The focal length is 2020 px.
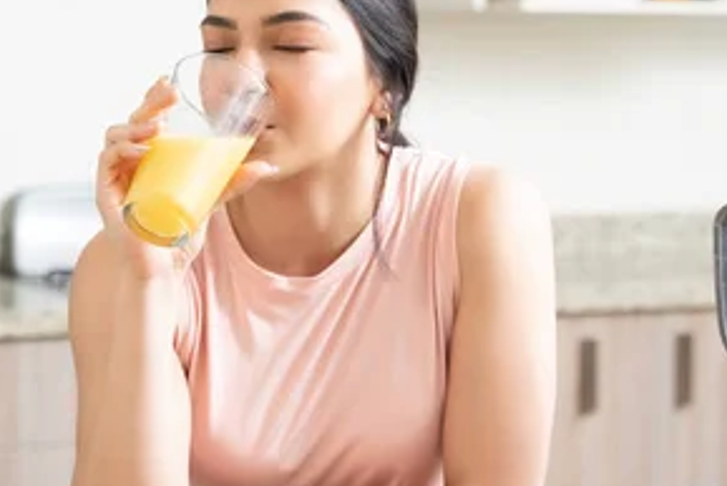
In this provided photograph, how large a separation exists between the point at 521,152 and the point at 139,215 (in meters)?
2.65

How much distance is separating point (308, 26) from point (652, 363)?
6.51 feet

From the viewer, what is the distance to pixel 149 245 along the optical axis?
1716 mm

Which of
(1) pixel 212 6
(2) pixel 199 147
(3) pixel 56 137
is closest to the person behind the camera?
(2) pixel 199 147

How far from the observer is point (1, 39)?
3.69 meters

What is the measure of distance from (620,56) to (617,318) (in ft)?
2.76

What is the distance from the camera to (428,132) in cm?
410

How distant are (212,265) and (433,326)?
22cm

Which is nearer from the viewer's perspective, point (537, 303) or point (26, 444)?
point (537, 303)

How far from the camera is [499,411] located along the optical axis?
6.10 feet

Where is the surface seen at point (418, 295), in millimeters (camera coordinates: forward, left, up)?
(1937, -53, -50)

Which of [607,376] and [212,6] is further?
[607,376]

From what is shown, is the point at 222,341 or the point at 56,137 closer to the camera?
the point at 222,341

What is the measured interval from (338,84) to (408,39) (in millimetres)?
138

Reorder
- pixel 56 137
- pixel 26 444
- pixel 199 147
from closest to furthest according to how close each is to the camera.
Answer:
1. pixel 199 147
2. pixel 26 444
3. pixel 56 137

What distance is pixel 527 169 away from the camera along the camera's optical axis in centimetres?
420

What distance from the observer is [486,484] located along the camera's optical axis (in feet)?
5.99

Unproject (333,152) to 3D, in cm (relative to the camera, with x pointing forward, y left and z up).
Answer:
(187, 3, 8)

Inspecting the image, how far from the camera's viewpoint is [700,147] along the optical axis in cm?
439

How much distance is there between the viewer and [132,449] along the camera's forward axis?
174cm

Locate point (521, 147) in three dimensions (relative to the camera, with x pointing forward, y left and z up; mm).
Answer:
(4188, -326, 197)

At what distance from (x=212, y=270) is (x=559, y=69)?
2356 millimetres

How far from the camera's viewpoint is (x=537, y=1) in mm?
3753
